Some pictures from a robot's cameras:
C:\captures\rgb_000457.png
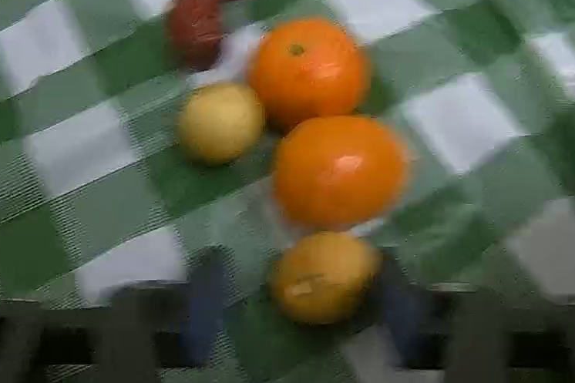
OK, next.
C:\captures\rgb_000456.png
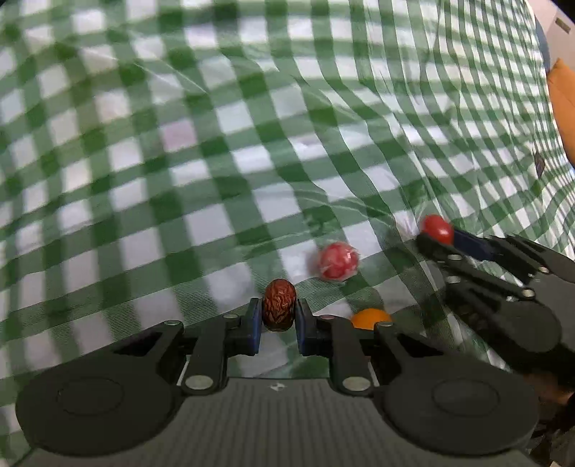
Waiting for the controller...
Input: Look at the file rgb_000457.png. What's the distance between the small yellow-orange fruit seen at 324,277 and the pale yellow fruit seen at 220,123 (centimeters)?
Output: 5.8
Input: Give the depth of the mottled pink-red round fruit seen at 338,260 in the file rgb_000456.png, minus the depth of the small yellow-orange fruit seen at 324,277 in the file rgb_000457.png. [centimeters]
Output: 4.9
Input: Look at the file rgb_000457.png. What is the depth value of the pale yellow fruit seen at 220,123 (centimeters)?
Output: 17.5
